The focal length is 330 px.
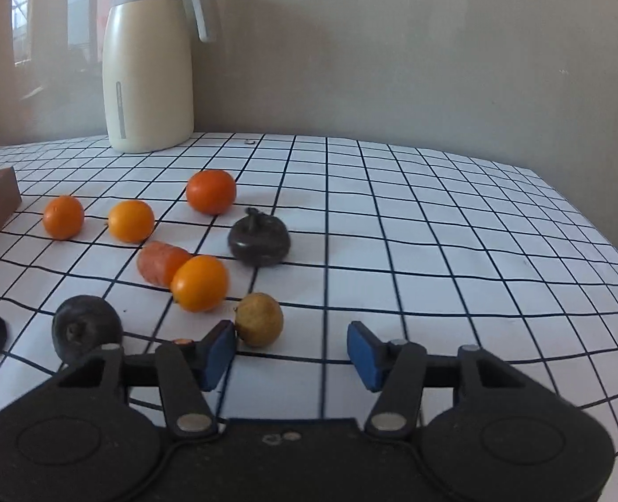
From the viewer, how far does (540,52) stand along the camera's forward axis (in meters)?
0.39

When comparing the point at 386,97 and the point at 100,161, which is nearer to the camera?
the point at 100,161

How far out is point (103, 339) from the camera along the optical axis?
137mm

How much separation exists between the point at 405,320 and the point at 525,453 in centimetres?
15.3

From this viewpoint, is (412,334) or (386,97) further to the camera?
(386,97)

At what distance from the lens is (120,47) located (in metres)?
0.32

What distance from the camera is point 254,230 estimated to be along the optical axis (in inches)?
8.56

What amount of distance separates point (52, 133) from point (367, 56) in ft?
2.07

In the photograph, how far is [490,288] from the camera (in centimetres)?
22.4

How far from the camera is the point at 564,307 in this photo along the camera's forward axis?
0.679 feet

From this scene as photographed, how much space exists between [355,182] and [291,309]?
0.672 feet

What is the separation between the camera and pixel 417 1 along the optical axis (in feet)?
1.24

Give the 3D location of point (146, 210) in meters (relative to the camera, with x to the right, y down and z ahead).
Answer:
(-0.124, -0.031, 0.231)

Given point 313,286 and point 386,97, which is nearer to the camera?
point 313,286

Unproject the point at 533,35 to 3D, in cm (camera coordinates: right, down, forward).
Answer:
(38.8, -36.4, 37.3)

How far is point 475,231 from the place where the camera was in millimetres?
293

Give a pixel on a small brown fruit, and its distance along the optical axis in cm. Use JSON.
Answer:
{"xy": [260, 319], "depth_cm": 14.0}

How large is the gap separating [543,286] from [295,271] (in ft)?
0.68
